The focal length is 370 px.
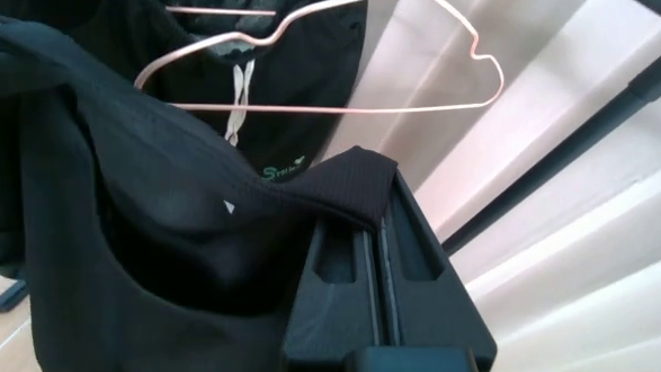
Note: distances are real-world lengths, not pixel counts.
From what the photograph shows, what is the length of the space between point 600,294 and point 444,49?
564 millimetres

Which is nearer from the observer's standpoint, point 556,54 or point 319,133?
point 556,54

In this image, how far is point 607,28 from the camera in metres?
0.420

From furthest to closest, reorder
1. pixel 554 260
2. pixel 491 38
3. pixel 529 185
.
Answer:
pixel 554 260, pixel 491 38, pixel 529 185

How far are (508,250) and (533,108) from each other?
34.0 centimetres

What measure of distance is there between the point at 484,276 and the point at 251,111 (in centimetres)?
65.7

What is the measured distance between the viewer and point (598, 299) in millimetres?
695

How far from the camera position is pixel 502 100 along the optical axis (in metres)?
0.539

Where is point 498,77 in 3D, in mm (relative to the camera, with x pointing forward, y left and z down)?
(523, -246, -159)

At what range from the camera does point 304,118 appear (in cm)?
58.7

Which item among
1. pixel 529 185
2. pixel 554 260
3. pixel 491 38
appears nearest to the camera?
pixel 529 185

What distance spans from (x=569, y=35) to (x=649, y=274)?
0.446 m

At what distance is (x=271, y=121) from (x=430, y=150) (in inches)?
12.01

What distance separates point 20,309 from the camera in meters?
0.956

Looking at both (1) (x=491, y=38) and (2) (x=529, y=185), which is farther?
(1) (x=491, y=38)

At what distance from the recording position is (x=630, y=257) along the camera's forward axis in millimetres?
600

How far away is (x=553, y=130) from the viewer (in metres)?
0.530

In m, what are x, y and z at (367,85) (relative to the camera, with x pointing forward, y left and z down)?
(0.664, -0.069, -0.184)

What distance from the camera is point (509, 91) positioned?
0.526m

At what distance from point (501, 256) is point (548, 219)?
15.9 centimetres

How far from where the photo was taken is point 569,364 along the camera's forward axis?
2.816 ft

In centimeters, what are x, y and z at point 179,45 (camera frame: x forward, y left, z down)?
(37.8, 15.7, -14.6)
